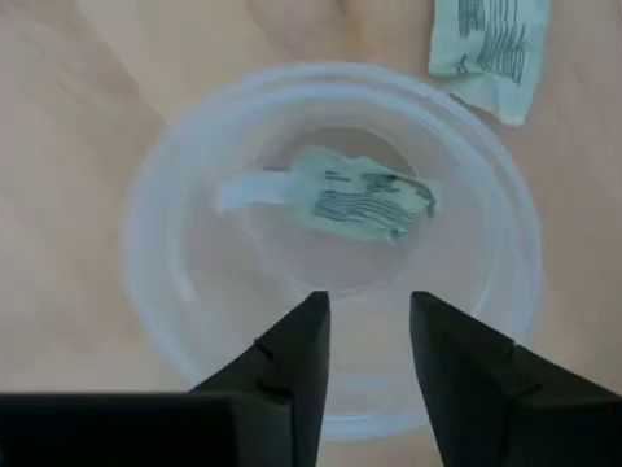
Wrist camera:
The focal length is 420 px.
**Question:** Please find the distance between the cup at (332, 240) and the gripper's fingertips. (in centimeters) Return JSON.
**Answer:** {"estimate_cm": 5.3}

